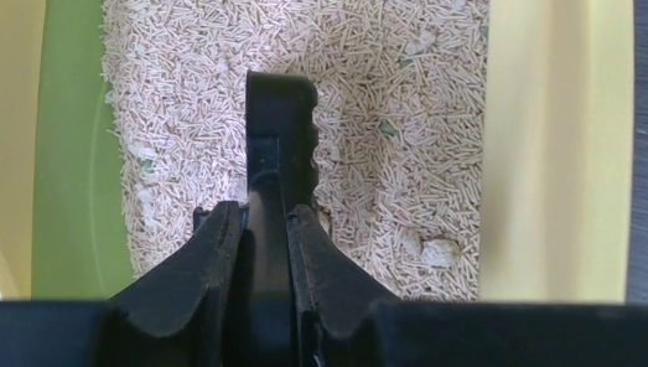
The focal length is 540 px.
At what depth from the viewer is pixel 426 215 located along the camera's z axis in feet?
0.853

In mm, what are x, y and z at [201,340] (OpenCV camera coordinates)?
(-15, 19, 67)

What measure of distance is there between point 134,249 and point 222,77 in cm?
12.2

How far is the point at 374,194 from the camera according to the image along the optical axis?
271 millimetres

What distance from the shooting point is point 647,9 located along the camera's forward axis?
24.2 cm

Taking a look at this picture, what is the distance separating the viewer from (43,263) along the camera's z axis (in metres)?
0.286

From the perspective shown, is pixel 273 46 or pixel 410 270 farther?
pixel 273 46

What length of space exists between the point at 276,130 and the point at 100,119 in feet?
0.583

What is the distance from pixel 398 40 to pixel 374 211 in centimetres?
8.5

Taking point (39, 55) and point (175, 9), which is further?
point (175, 9)

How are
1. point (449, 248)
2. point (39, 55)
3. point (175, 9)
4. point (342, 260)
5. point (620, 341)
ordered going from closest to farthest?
point (620, 341)
point (342, 260)
point (449, 248)
point (39, 55)
point (175, 9)

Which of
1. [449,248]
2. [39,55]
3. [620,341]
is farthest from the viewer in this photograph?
[39,55]

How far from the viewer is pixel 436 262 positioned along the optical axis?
0.844 ft

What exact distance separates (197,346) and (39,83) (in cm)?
26.9

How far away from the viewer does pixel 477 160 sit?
0.814 ft

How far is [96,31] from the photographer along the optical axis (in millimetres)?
306

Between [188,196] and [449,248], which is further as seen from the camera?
[188,196]

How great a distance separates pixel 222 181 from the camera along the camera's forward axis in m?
0.305

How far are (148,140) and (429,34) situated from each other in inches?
6.83

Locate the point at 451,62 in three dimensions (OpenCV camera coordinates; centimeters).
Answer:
(5.8, -5.6, 25.1)

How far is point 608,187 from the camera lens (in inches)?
7.03

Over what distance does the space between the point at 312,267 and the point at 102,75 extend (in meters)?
0.270

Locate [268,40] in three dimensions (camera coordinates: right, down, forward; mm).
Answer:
(-31, -80, 292)
